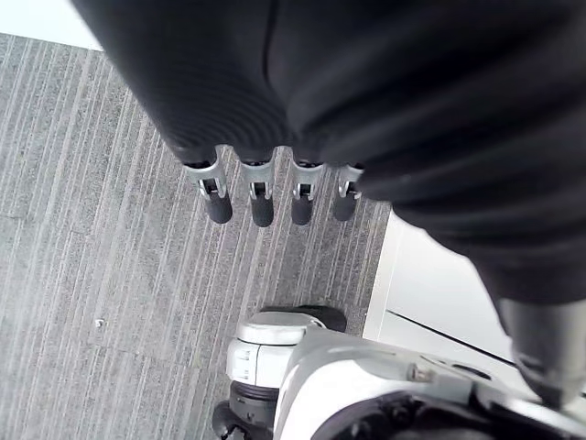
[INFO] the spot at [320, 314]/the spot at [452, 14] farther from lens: the spot at [320, 314]
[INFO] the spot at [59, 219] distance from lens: 536 millimetres
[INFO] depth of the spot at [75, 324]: 539 millimetres
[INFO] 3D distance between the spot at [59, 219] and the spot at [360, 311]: 621 millimetres
